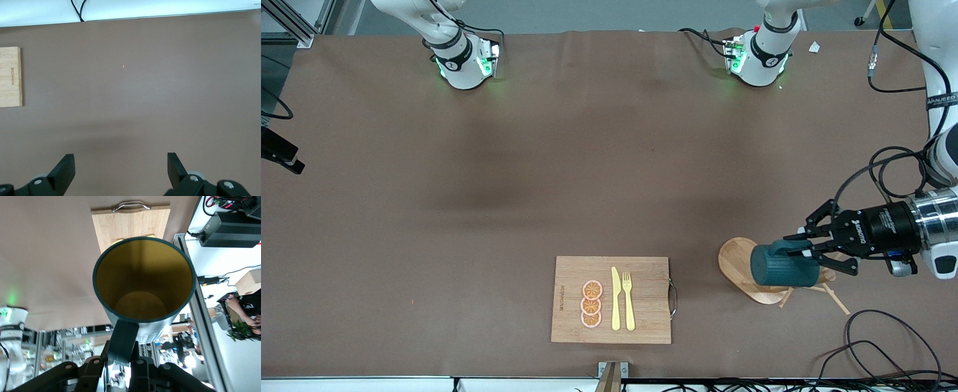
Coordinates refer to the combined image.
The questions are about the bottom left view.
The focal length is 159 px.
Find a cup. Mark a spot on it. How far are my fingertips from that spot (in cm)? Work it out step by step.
Where the fingertips would meet: pixel (121, 355), depth ~ 16.4 cm
Cup: pixel (143, 273), depth ~ 19.4 cm
Ahead = object depth - fingertip depth = 19.4 - 16.4 = 3.0 cm
Right of the fingertips ~ 2.4 cm
Down from the fingertips ~ -9.0 cm
Distance = sqrt(ahead**2 + right**2 + down**2) = sqrt(3.0**2 + 2.4**2 + (-9.0)**2) = 9.8 cm
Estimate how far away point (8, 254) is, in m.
0.579
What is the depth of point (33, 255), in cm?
60.6
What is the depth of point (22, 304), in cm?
99.5
